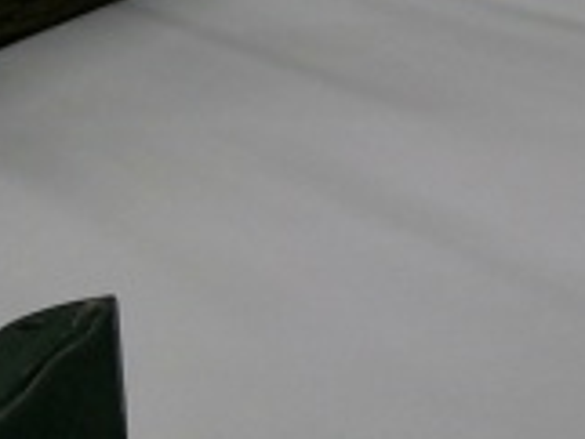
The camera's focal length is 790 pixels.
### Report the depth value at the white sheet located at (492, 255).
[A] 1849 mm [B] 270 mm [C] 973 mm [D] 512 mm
B

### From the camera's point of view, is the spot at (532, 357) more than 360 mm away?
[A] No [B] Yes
A

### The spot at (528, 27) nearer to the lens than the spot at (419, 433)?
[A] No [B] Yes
A

